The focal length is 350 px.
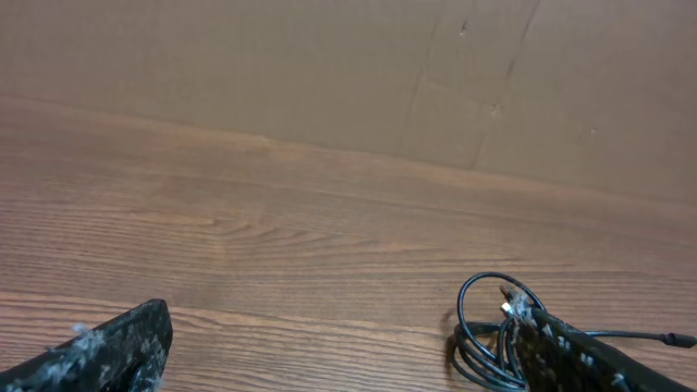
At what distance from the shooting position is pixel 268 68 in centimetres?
55.8

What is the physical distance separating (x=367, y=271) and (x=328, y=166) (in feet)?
0.770

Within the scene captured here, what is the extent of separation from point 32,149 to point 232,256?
318 millimetres

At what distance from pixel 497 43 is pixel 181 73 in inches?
19.76

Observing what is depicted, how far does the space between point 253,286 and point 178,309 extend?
0.063 metres

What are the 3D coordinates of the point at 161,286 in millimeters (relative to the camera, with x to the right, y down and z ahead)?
(-159, 76, 297)

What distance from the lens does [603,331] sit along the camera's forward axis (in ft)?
1.151

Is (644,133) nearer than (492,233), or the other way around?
(492,233)

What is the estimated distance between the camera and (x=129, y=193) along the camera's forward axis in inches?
15.66

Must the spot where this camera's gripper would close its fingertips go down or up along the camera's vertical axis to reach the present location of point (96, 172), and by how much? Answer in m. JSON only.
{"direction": "up", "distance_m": 0.063}

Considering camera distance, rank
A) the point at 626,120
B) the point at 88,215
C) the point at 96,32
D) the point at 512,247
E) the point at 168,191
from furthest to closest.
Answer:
the point at 626,120 > the point at 96,32 > the point at 512,247 > the point at 168,191 > the point at 88,215

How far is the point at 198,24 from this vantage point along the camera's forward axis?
0.522 meters

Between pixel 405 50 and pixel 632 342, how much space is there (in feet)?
1.544

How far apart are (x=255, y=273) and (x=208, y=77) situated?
1.228 feet

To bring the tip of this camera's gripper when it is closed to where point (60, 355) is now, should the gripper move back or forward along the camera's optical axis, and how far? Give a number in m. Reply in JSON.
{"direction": "back", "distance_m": 0.032}

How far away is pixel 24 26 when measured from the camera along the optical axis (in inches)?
20.12

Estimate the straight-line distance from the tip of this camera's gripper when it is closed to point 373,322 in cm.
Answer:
22.7

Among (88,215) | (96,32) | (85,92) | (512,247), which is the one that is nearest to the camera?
(88,215)

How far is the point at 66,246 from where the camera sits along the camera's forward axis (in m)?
0.315

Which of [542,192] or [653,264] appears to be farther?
[542,192]

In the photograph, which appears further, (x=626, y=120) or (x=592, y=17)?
(x=626, y=120)

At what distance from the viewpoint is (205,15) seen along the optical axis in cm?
51.7

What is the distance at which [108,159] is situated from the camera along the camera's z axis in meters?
0.449

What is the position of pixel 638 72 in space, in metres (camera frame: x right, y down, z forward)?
(0.489, -0.210, 0.592)

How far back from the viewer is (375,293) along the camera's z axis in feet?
1.109

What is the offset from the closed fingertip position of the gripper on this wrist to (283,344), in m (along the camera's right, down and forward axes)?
(-0.050, 0.081, 0.178)

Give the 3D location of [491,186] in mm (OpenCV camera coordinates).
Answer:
(242, -17, 602)
